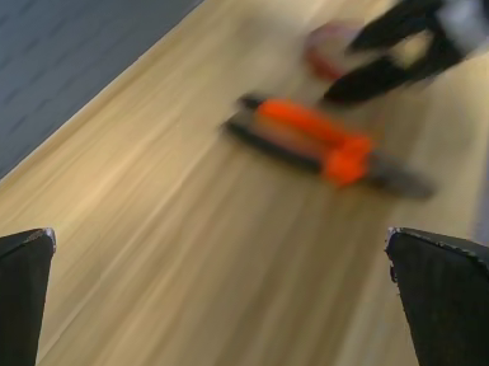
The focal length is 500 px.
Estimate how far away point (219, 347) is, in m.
0.279
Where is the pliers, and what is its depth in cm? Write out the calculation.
Position in the image: (296, 134)
Endpoints: (242, 108), (430, 195)
Size in pixels = √((430 − 242)² + (195 − 108)²) = 207 px
Real size ≈ 15.6 cm
Depth = focal length × real size / size in pixels = 500 × 15.6 / 207 = 37.7 cm
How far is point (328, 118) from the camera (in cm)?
41.1
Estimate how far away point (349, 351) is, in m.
0.286
